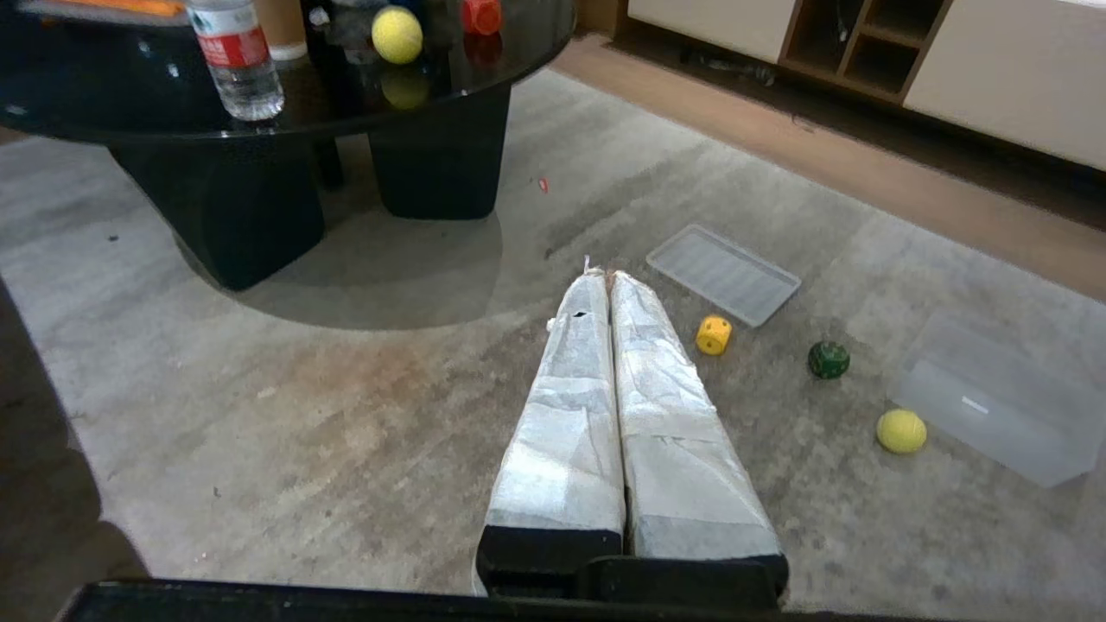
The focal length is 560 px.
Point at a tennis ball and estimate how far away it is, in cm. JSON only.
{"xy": [397, 31], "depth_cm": 71.8}
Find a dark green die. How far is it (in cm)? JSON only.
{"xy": [827, 359], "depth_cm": 92.9}
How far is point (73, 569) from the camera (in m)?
0.704
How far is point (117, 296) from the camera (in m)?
1.045
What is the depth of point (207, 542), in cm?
73.1
